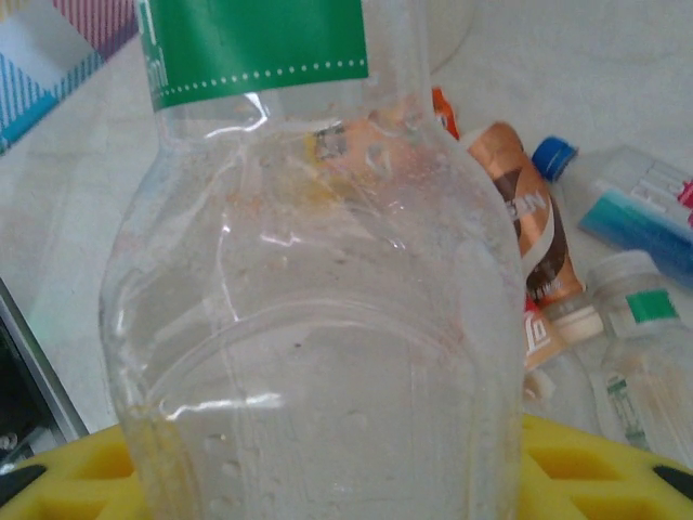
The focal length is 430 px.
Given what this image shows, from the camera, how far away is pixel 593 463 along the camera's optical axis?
0.209 feet

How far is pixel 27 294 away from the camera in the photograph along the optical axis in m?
0.441

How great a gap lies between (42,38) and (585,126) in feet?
2.118

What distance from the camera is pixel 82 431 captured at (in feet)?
1.214

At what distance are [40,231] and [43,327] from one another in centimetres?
11.8

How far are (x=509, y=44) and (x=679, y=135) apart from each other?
170 mm

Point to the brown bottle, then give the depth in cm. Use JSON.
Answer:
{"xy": [525, 222], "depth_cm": 28.6}

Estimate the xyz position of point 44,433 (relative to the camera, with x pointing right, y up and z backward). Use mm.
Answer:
(-265, -154, -376)

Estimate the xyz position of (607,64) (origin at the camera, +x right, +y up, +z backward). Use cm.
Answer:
(23.8, 17.6, -37.7)

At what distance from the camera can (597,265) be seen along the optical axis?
11.16 inches

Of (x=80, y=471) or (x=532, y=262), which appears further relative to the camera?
(x=532, y=262)

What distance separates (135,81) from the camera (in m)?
0.523

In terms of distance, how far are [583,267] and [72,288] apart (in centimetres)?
47.0

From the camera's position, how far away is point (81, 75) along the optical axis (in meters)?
0.601

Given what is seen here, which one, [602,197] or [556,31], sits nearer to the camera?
[602,197]

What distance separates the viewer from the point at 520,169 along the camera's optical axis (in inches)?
11.60

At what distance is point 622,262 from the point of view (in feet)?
0.901

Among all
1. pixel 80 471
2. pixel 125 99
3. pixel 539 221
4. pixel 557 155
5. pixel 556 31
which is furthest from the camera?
pixel 125 99

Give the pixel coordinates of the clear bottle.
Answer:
[325, 358]

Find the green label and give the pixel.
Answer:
(255, 43)
